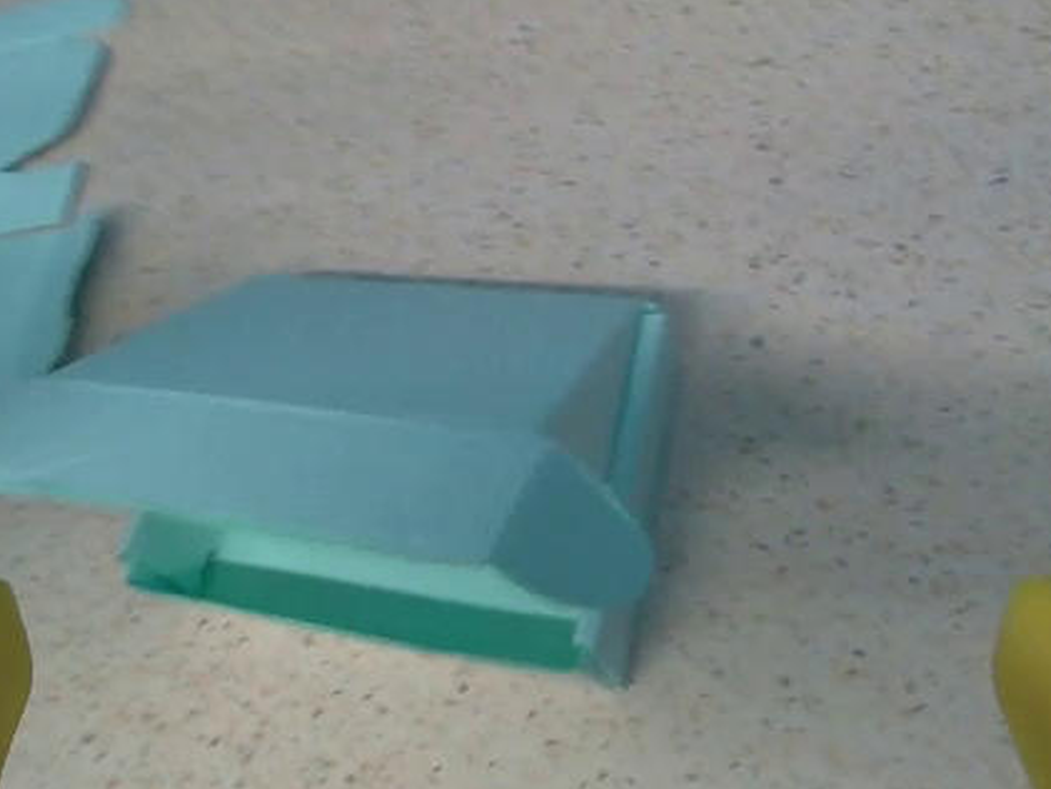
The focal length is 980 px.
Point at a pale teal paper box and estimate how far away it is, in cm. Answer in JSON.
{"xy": [398, 460], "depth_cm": 20.3}
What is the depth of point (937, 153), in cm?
34.4
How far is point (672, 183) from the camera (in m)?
0.370
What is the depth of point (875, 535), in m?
0.278
